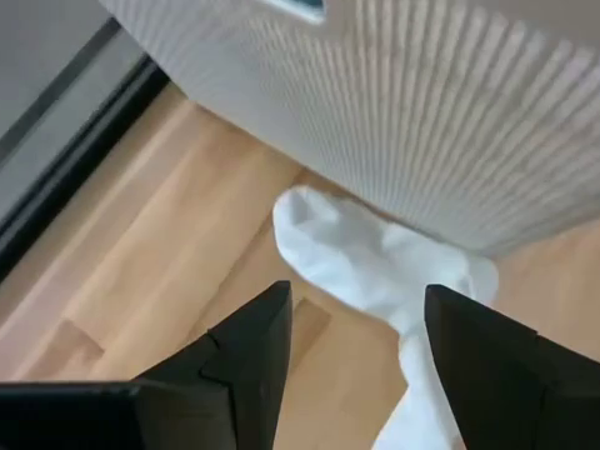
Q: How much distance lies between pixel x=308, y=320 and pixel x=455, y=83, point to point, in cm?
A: I get 18.2 centimeters.
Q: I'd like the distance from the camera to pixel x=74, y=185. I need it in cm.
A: Depth: 31.5 centimeters.
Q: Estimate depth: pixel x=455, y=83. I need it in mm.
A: It's about 105 millimeters away.
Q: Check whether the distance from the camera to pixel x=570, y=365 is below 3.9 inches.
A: Yes.
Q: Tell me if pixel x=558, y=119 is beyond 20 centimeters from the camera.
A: No.
